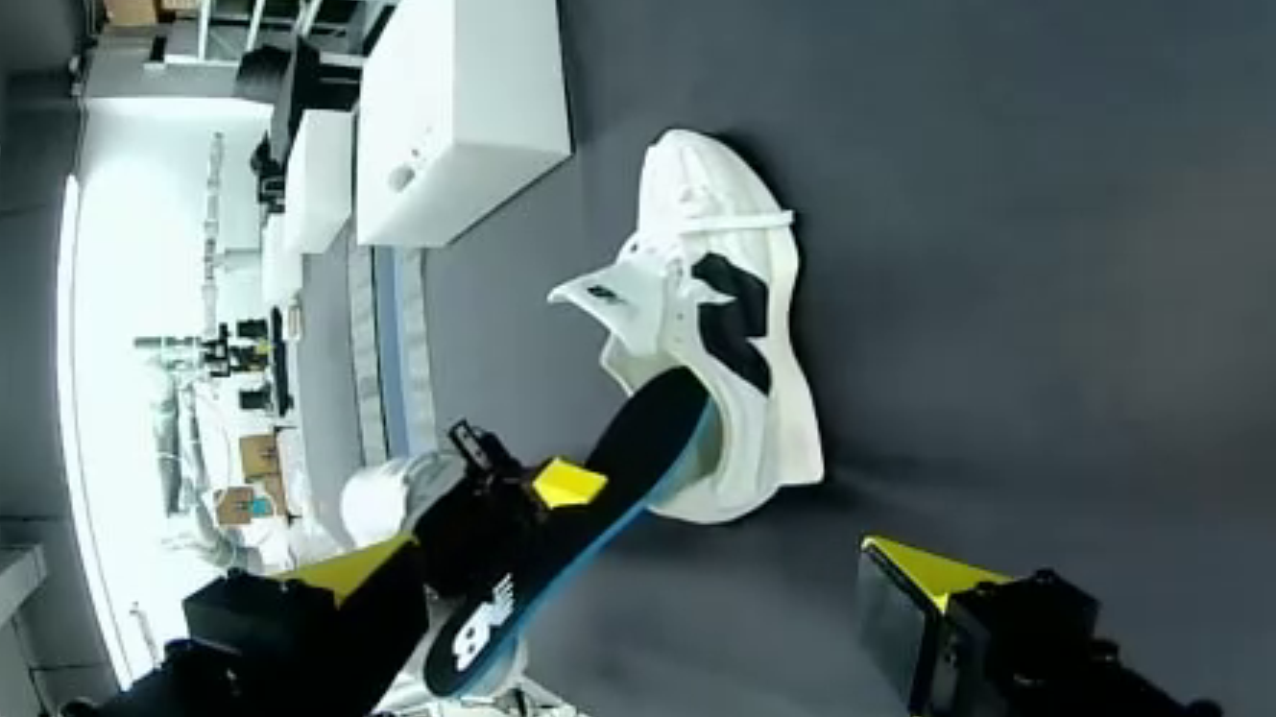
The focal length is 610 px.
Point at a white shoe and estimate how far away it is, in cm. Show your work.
Position in the image: (698, 289)
Opposite edges: (608, 373), (794, 282)
Apparent span = √((794 − 608)² + (373 − 282)²) = 207 px
Physical span ≈ 14.3 cm
Depth = focal length × physical span / apparent span = 610 × 14.3 / 207 = 42.1 cm
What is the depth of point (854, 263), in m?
0.385
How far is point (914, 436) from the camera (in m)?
0.353
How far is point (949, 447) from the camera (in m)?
0.334
